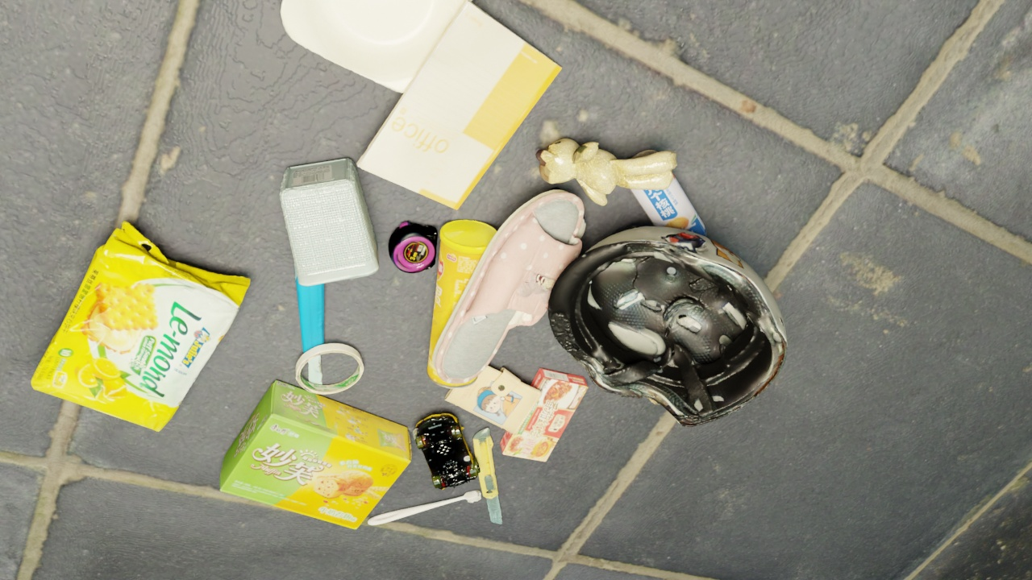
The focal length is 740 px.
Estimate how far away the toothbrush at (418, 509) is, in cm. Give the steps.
Edge pixels: (367, 523), (481, 494)
True size across the line of sight ≈ 18.4 cm
Apparent size = √((481 - 367)² + (523 - 494)²) = 118 px
Distance from the camera = focal length × true size / apparent size = 740 × 18.4 / 118 = 115.4 cm
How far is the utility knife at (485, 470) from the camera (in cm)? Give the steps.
Edge pixels: (482, 428), (494, 523)
True size across the line of sight ≈ 14.8 cm
Apparent size = √((494 - 482)² + (523 - 428)²) = 96 px
Distance from the camera = focal length × true size / apparent size = 740 × 14.8 / 96 = 114.1 cm
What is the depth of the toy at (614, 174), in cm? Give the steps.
Edge pixels: (538, 159), (673, 177)
True size across the line of sight ≈ 15.4 cm
Apparent size = √((673 - 538)² + (177 - 159)²) = 136 px
Distance from the camera = focal length × true size / apparent size = 740 × 15.4 / 136 = 83.8 cm
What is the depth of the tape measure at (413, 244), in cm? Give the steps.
Edge pixels: (409, 220), (409, 273)
True size across the line of sight ≈ 6.3 cm
Apparent size = 273 - 220 = 53 px
Distance from the camera = focal length × true size / apparent size = 740 × 6.3 / 53 = 88.0 cm
